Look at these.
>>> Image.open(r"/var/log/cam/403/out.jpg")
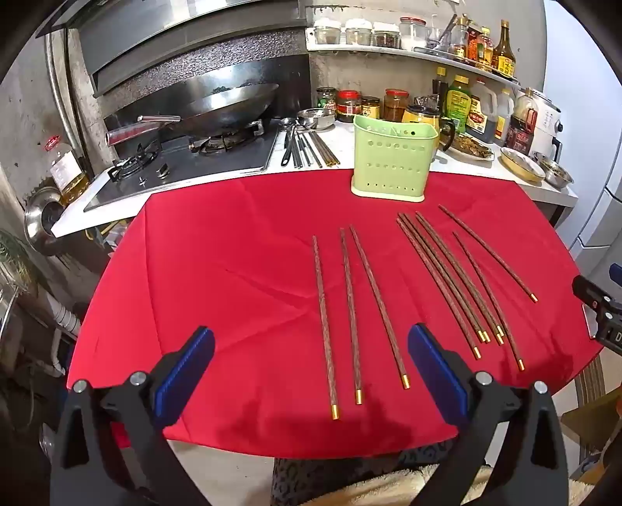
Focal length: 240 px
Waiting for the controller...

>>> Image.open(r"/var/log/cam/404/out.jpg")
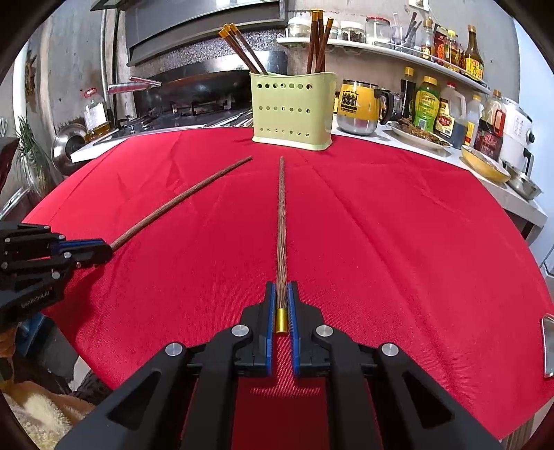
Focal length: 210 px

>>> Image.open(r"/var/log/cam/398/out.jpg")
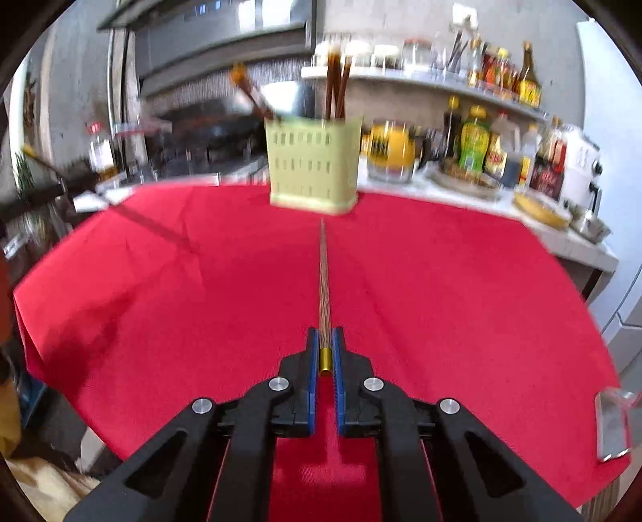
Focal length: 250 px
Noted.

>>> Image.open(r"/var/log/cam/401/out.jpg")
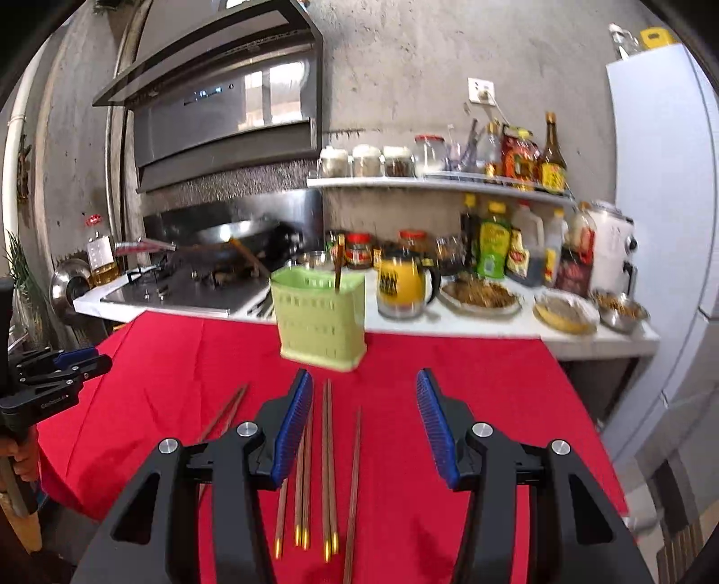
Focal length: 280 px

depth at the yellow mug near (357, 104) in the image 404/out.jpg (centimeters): 38.4
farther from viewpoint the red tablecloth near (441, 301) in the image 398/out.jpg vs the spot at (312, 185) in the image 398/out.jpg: spot at (312, 185) in the image 398/out.jpg
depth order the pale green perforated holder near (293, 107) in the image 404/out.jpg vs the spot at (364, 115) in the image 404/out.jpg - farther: spot at (364, 115) in the image 404/out.jpg
